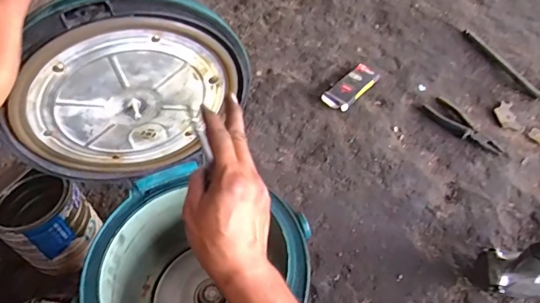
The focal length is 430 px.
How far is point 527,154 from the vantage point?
83.1cm

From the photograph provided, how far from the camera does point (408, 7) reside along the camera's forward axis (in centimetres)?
109.5

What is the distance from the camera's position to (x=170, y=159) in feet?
1.856

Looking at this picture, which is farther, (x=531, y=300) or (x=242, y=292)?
(x=531, y=300)

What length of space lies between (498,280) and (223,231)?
46.8cm

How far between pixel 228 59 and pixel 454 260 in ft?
1.709

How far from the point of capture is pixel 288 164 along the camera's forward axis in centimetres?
84.5

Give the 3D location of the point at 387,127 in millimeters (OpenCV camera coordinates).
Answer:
(243, -49, 886)

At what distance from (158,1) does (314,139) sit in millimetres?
551

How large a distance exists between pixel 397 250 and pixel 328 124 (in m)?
0.298

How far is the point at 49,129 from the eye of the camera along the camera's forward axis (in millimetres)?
449

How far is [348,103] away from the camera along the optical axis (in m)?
0.906

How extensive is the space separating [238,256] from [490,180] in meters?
0.611

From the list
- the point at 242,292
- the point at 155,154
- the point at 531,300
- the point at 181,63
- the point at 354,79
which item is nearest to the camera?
the point at 242,292

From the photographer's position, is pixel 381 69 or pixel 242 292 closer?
pixel 242 292

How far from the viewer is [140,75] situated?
1.431 feet

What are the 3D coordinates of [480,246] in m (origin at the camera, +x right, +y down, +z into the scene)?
(0.355, 0.160, 0.720)

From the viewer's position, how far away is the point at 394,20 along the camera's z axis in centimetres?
107.3

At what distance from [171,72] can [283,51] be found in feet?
2.033

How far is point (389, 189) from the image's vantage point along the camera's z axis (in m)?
0.800

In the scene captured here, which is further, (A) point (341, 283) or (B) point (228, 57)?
(A) point (341, 283)

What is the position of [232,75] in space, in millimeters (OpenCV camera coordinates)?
(-42, -84, 476)

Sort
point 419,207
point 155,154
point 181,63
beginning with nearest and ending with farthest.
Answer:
point 181,63 → point 155,154 → point 419,207
